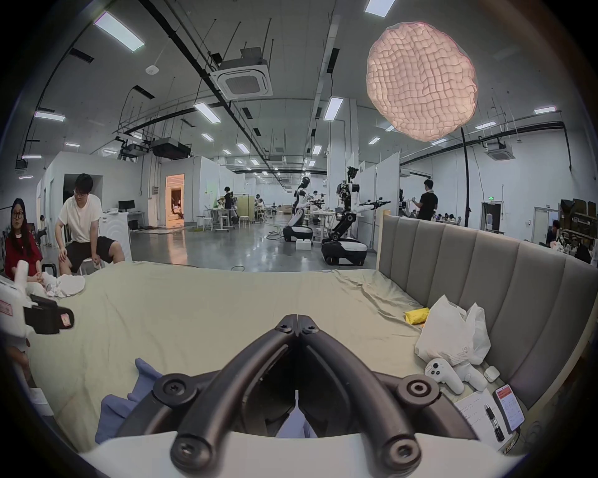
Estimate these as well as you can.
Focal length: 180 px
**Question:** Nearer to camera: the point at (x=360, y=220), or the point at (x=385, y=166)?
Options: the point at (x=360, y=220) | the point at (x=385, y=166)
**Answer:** the point at (x=385, y=166)

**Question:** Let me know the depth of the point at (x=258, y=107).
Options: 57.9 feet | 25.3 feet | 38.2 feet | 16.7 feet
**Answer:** 16.7 feet

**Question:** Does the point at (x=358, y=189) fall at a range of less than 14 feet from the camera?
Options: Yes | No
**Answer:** Yes

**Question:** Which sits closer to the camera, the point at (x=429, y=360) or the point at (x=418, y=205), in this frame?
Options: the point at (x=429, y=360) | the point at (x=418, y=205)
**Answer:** the point at (x=429, y=360)

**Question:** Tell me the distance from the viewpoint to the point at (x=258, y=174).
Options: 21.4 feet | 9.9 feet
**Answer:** 21.4 feet

